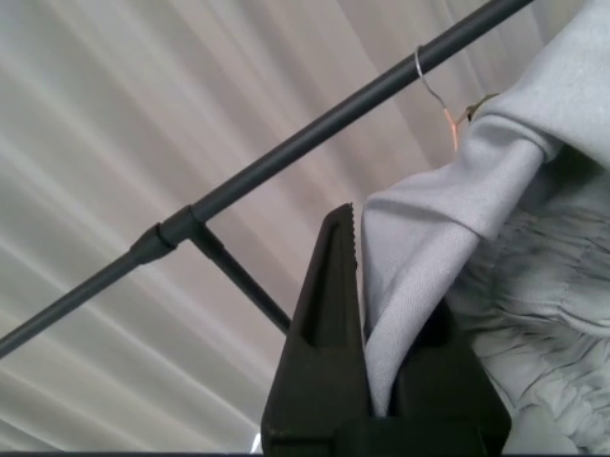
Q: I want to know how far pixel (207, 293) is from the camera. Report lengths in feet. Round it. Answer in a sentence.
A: In this image, the depth of pixel (207, 293) is roughly 4 feet.
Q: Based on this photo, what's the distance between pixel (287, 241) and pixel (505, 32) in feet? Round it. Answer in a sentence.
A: A string stretched from pixel (287, 241) to pixel (505, 32) would measure 3 feet.
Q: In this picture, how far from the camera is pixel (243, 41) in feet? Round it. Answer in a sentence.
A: Judging by eye, pixel (243, 41) is 3 feet from the camera.
